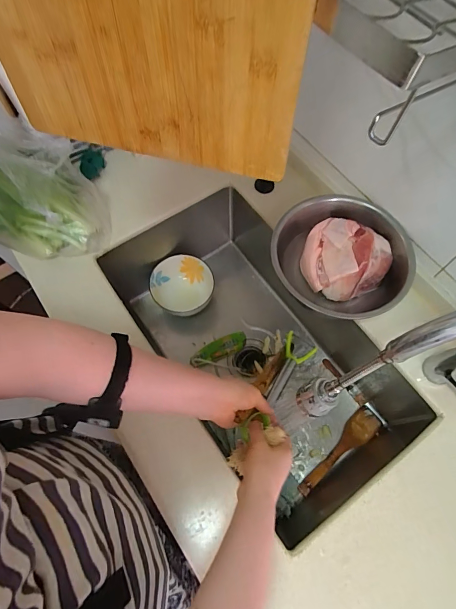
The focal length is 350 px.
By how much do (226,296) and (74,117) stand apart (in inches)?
25.67

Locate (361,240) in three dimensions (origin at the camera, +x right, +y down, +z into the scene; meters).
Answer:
(0.244, -0.115, 0.615)

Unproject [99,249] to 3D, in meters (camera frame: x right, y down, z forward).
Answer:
(-0.251, -0.107, 0.701)

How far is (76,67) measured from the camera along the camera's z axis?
0.29 metres

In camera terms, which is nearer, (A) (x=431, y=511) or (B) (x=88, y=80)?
(B) (x=88, y=80)

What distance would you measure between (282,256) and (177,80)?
1.443ft

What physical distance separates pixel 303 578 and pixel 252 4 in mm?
637

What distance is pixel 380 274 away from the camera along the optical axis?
0.62m

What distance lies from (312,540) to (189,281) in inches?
24.33

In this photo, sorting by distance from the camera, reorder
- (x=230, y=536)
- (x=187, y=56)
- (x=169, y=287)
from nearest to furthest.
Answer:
(x=187, y=56), (x=230, y=536), (x=169, y=287)

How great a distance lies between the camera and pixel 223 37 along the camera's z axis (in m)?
0.24

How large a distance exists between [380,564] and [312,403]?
10.25 inches

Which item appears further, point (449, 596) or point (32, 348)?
point (449, 596)

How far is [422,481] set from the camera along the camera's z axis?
0.51 meters

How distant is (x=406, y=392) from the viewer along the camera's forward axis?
2.451ft

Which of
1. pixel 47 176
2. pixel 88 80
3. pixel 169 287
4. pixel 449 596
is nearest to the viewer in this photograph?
pixel 88 80

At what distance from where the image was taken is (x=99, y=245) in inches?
27.49

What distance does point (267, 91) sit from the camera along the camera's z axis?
26.4cm

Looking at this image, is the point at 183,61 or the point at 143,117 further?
the point at 143,117

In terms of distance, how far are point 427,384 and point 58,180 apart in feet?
2.37

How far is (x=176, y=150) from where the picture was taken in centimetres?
33.0

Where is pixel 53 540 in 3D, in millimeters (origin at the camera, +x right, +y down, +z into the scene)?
(-155, 211, 313)

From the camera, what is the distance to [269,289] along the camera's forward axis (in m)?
0.90
